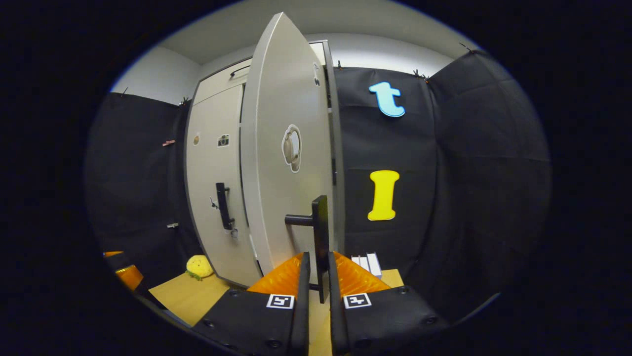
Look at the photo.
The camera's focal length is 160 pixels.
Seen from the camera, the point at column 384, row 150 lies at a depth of 27in.
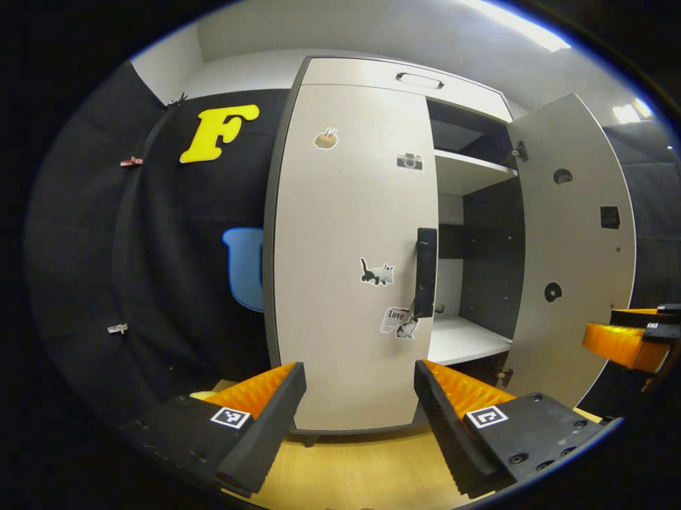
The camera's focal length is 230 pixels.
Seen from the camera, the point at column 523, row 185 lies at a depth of 14in.
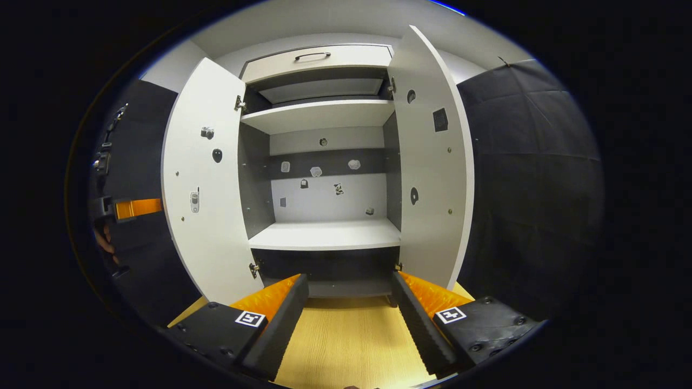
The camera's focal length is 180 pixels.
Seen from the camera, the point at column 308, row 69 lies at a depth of 15in.
